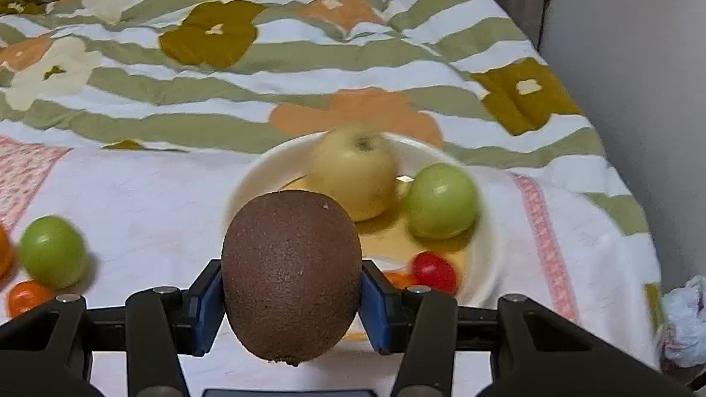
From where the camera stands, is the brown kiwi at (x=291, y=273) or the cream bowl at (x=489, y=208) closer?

The brown kiwi.

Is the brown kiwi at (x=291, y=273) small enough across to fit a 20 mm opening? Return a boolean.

False

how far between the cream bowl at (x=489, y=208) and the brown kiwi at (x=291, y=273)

231 mm

